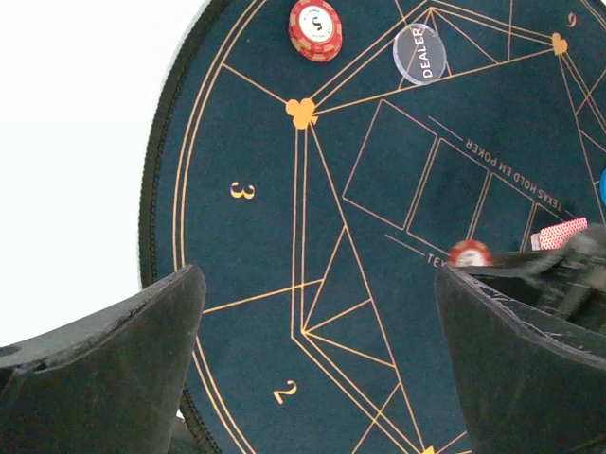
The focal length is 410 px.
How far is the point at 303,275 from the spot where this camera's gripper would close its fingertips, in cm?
14.5

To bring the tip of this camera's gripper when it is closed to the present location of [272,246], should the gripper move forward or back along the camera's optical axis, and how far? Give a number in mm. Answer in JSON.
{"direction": "forward", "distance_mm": 136}

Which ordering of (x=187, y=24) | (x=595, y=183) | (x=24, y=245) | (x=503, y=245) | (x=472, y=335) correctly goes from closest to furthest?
1. (x=472, y=335)
2. (x=24, y=245)
3. (x=187, y=24)
4. (x=503, y=245)
5. (x=595, y=183)

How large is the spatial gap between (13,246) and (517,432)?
26.0 cm

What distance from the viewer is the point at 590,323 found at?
174 millimetres

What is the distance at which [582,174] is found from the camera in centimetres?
40.4

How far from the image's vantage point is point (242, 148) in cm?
28.1

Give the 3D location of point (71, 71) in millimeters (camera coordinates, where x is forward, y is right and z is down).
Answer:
(248, -138, -93)

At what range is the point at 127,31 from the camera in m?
0.260

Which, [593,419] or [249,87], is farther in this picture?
[249,87]

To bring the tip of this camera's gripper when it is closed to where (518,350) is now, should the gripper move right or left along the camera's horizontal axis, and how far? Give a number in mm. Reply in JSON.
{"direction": "right", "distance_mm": 42}

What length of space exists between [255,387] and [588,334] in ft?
0.760

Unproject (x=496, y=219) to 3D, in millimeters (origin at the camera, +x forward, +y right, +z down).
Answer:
(360, 176, -6)

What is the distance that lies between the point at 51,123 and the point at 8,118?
0.021 metres

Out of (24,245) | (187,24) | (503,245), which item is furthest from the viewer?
(503,245)

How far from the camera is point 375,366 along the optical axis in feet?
1.019

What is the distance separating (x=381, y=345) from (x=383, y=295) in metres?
0.039

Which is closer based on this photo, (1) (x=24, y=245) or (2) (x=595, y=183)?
(1) (x=24, y=245)

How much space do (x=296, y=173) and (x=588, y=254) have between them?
7.33 inches

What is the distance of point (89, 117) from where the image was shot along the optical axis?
9.87 inches

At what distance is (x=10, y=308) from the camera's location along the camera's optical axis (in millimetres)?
234

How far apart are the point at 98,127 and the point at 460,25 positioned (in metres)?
0.308

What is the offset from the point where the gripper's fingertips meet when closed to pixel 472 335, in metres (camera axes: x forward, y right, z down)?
(-0.038, 0.043, 0.012)

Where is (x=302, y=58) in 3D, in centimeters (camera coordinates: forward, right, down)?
(29.9, 0.0, -12.4)

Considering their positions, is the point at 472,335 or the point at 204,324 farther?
the point at 204,324

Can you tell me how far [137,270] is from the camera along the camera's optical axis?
0.844 ft

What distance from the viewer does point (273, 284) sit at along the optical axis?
0.285 metres
